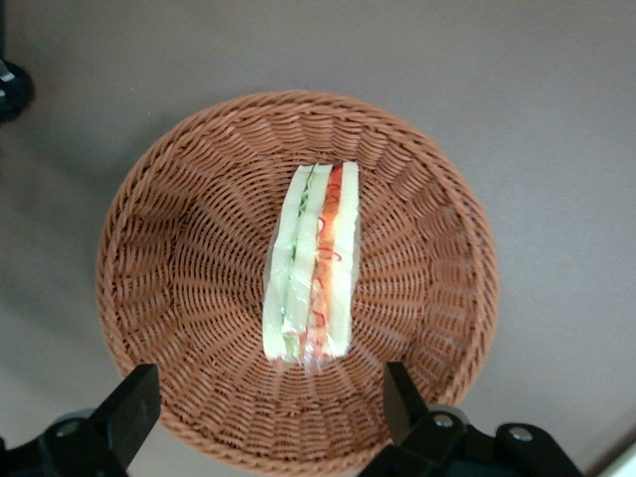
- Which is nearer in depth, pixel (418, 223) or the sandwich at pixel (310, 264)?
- The sandwich at pixel (310, 264).
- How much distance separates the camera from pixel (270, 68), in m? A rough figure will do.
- 0.30 m.
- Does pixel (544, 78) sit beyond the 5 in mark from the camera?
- Yep.
